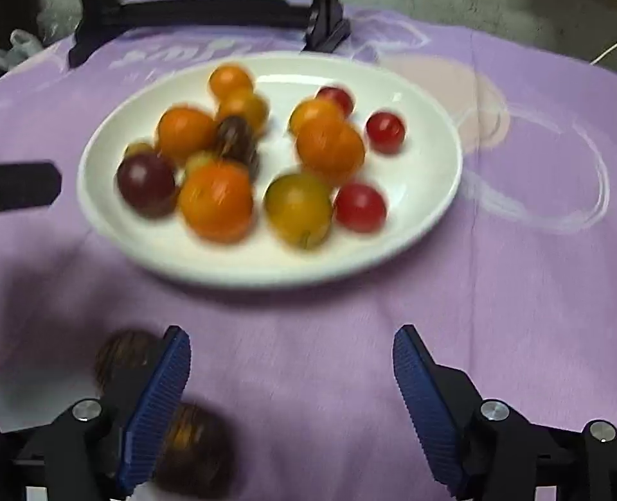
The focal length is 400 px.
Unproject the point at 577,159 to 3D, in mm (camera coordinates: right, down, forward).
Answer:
(223, -72, 265)

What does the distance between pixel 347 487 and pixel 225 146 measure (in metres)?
0.19

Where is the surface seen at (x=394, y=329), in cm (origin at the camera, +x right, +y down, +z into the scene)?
(4.3, 4.0, 19.2)

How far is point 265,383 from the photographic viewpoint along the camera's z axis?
0.17 m

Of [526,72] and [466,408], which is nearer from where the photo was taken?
[466,408]

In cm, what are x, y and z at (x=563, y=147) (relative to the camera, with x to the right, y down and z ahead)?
(21.6, -8.4, 27.5)

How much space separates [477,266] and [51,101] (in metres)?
0.45

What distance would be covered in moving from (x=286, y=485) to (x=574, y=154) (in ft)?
1.04

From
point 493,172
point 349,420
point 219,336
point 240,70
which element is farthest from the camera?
point 240,70

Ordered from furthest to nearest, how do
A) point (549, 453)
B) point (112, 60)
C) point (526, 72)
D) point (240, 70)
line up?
1. point (112, 60)
2. point (526, 72)
3. point (240, 70)
4. point (549, 453)

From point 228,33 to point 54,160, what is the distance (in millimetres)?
275

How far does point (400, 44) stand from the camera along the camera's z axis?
1.320ft

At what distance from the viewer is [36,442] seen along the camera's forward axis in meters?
0.07

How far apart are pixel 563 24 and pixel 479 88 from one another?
746 mm

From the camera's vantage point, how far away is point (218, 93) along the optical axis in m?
0.30

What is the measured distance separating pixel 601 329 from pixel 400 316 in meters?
0.12

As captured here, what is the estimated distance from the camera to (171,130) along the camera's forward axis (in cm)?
24.0

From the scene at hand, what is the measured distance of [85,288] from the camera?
20.5 cm

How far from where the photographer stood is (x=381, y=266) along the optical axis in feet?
0.71

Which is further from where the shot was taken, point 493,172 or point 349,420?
point 493,172

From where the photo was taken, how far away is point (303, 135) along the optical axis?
0.24m

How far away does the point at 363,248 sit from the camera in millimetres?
214

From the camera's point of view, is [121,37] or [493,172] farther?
[121,37]
